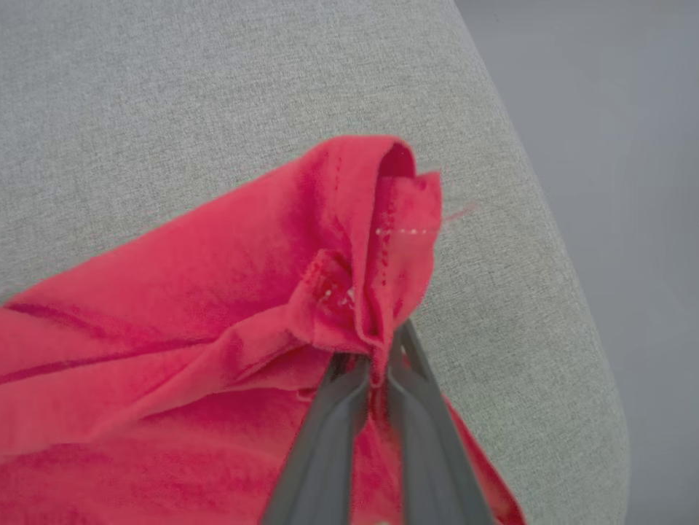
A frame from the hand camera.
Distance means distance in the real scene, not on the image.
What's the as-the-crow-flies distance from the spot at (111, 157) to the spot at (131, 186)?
26mm.
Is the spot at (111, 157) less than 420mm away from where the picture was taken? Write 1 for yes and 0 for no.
1
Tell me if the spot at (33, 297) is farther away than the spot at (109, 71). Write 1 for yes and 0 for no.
0
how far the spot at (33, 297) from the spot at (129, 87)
139mm.
